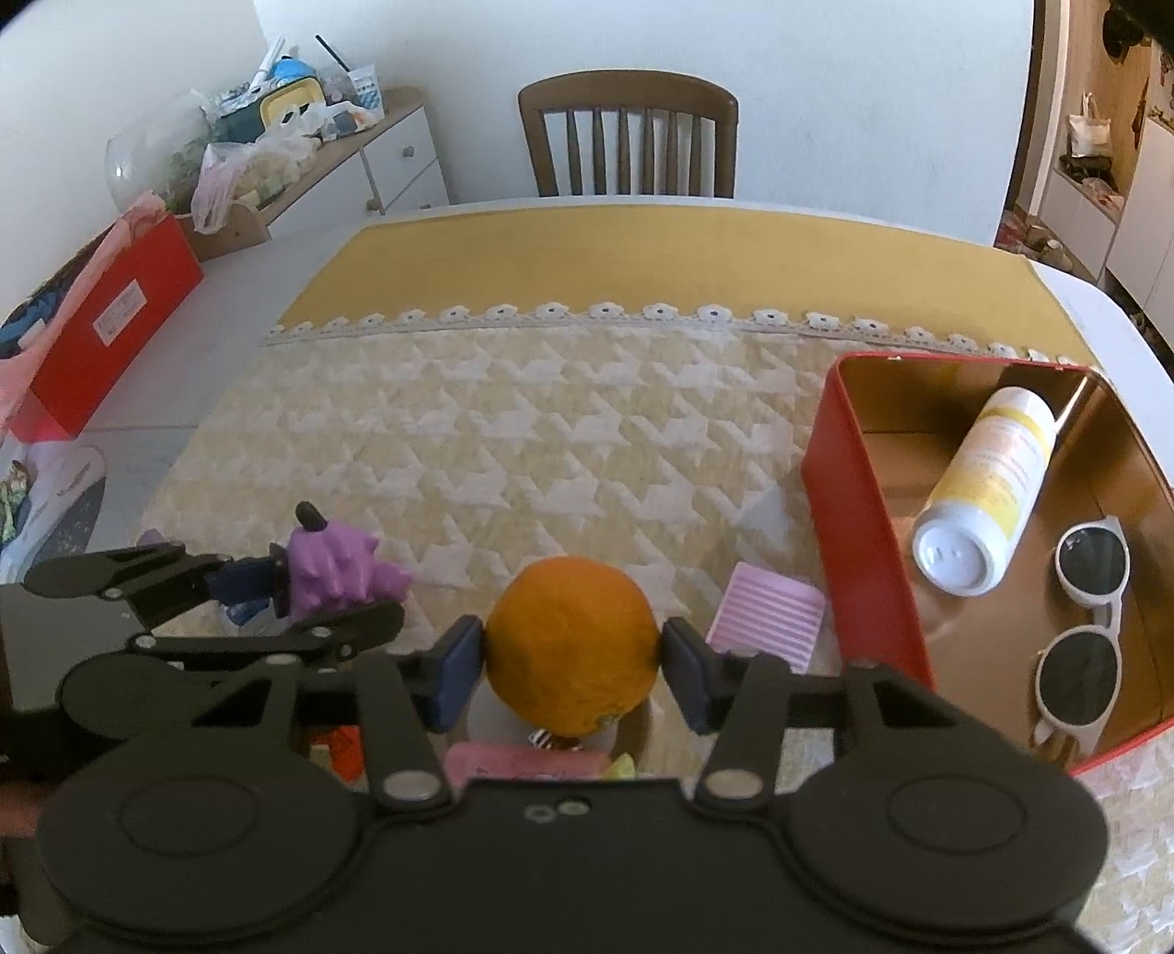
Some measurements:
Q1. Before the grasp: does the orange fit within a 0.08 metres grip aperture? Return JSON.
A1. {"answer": true}

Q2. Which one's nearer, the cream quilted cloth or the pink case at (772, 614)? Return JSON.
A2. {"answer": "pink case"}

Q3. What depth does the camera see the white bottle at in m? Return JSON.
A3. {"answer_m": 0.163}

